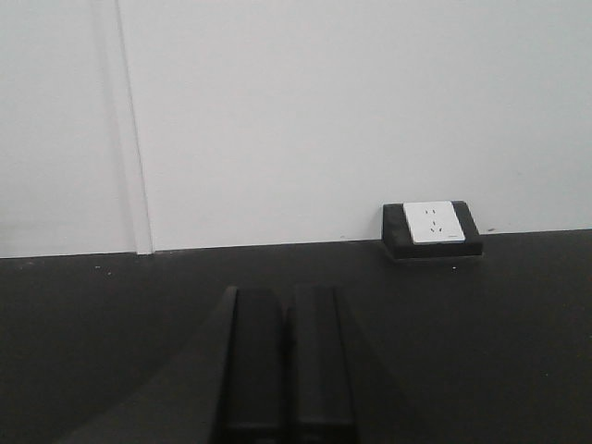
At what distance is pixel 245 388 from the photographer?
82mm

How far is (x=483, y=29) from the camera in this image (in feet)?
2.399

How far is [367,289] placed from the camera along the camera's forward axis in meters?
0.658

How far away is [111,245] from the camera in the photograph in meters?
0.809

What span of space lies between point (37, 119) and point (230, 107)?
31.2 cm

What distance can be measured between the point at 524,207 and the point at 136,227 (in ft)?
2.253

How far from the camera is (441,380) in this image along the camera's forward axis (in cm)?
47.2

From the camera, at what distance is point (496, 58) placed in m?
0.745

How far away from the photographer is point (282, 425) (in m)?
0.073

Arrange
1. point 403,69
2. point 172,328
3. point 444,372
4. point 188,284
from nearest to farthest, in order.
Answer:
1. point 444,372
2. point 172,328
3. point 188,284
4. point 403,69

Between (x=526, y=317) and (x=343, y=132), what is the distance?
15.12 inches

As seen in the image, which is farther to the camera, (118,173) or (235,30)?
(118,173)

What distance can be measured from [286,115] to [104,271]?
391mm

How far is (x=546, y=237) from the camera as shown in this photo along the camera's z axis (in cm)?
81.6

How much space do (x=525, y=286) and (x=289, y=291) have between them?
0.335m

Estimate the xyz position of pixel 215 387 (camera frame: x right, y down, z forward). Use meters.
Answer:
(-0.012, 0.031, 0.076)

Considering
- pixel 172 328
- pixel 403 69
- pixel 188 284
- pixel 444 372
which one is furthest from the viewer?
pixel 403 69

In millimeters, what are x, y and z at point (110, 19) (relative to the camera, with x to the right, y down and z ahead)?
(-269, -280, 706)

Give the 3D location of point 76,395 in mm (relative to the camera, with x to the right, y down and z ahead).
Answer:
(-214, 198, 471)

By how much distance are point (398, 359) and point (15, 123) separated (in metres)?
0.680

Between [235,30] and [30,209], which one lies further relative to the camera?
[30,209]

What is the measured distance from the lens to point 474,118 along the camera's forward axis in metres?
0.772
